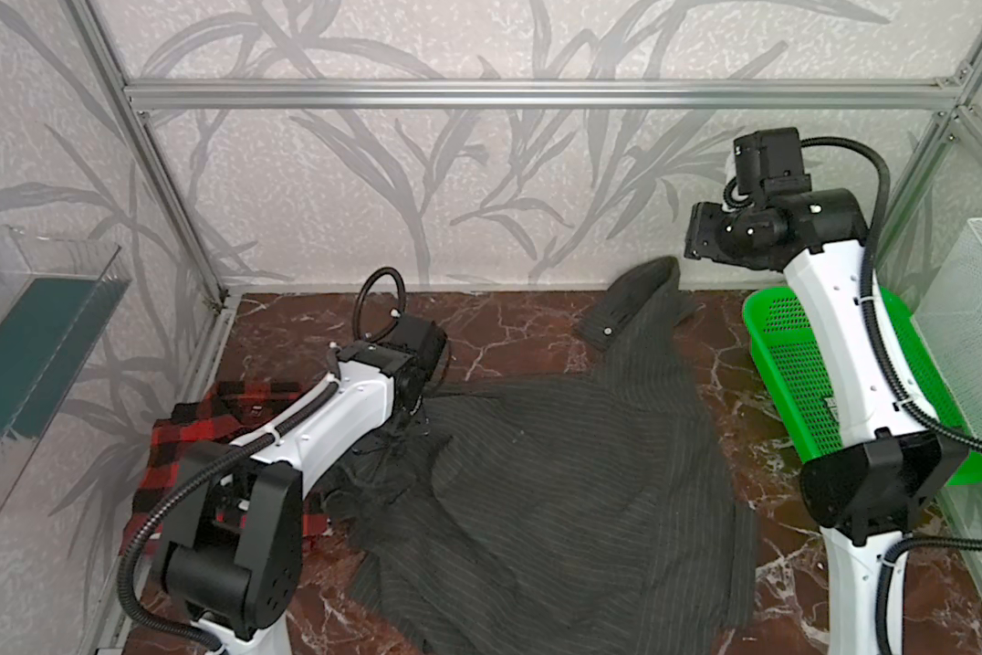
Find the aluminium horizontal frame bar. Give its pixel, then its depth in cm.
(145, 100), 96.7 cm
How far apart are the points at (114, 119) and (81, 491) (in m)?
0.530
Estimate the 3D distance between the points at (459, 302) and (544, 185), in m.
0.263
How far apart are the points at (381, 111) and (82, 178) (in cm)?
42.3
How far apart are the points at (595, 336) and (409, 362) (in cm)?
53.9
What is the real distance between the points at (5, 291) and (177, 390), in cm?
41.8
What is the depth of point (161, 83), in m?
0.968
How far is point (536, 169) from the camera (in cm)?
109.9
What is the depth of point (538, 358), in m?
1.152
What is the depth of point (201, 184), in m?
1.113
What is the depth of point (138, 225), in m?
1.052
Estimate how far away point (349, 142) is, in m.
1.058
